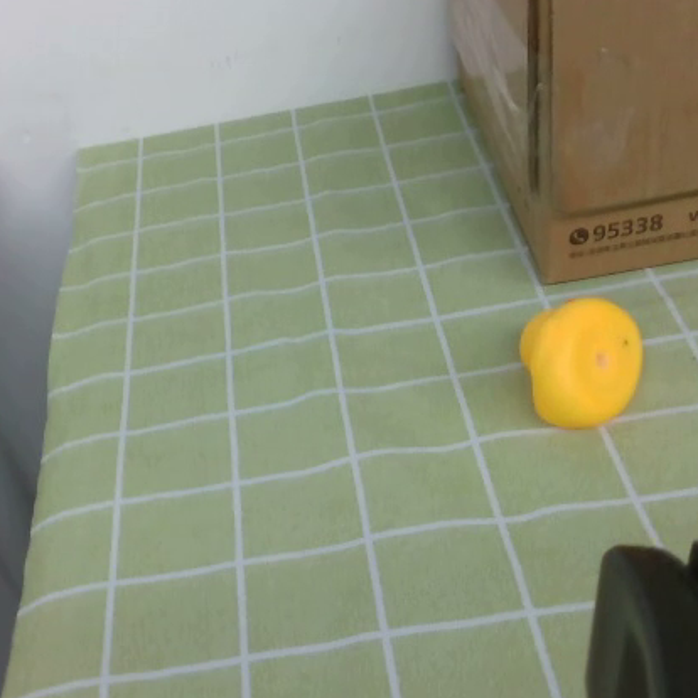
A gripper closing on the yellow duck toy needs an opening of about 4.6 centimeters.
